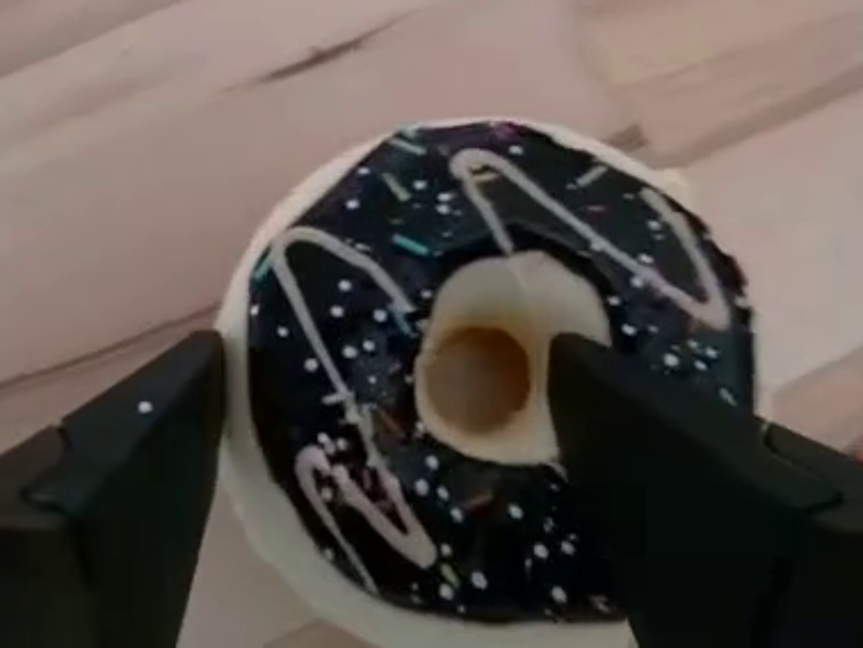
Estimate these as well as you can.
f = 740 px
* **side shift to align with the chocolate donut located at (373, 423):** 0.3 centimetres left
